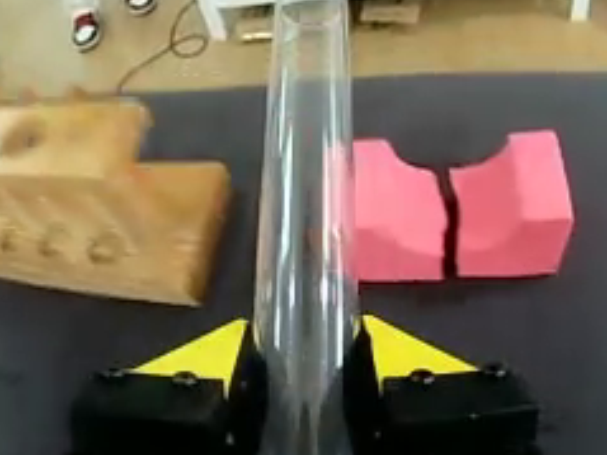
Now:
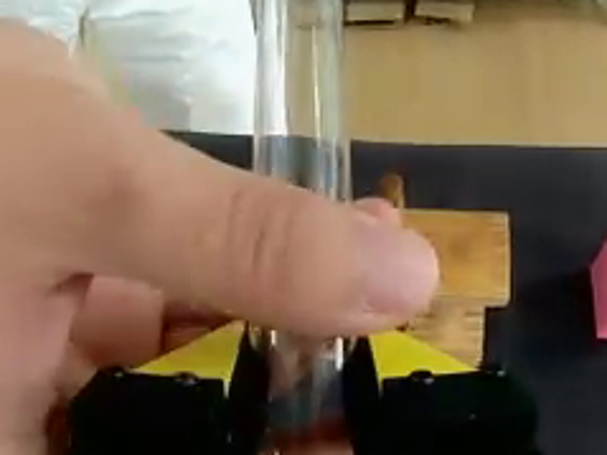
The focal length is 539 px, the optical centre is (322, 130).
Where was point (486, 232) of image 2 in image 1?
[112, 118]
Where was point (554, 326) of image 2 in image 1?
hidden
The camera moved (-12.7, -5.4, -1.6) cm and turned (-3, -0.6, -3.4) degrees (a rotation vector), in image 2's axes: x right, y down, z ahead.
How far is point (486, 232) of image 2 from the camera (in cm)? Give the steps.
Same point in image 1: (112, 118)
Lens distortion: too large to triangulate
Depth: about 18.6 cm
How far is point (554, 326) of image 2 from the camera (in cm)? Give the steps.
Same point in image 1: hidden, so can't triangulate
Depth: about 23.7 cm
